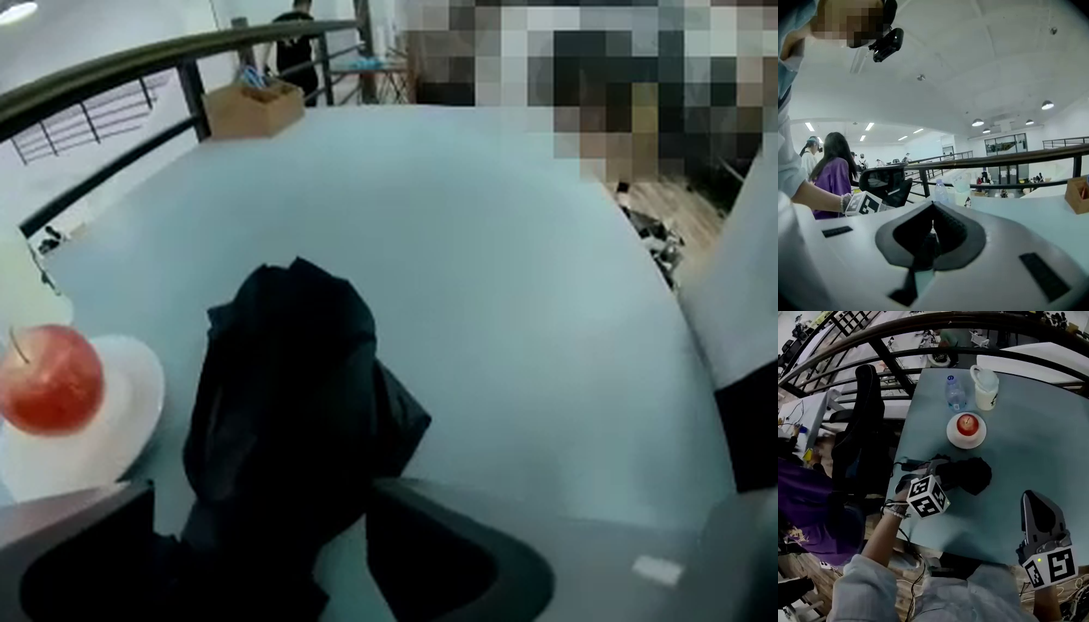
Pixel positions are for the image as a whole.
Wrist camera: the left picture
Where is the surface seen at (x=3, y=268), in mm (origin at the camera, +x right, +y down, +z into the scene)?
(-318, -43, 152)

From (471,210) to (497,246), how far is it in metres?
0.08

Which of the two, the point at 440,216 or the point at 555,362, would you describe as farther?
the point at 440,216

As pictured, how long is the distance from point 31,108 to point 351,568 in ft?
2.60

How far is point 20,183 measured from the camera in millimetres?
4201

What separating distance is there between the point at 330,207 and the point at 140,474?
1.222 ft

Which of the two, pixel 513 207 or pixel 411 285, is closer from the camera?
pixel 411 285

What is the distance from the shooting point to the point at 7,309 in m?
0.16

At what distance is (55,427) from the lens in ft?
0.43

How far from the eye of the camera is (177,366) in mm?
228

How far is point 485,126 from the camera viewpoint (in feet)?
2.40

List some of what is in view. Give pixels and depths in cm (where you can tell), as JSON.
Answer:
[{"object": "apple", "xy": [45, 382], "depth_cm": 12.4}, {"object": "dark railing", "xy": [129, 63], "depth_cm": 49.8}, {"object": "plate", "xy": [131, 411], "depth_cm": 18.3}, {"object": "folded umbrella", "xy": [284, 394]}]

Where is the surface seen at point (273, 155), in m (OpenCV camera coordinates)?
(-0.206, -0.307, 0.576)

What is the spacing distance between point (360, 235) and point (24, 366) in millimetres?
341

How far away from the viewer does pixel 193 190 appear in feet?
1.56

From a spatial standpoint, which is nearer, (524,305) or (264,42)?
(524,305)

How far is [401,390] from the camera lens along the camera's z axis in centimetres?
20.2

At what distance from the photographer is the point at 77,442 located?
0.520 feet
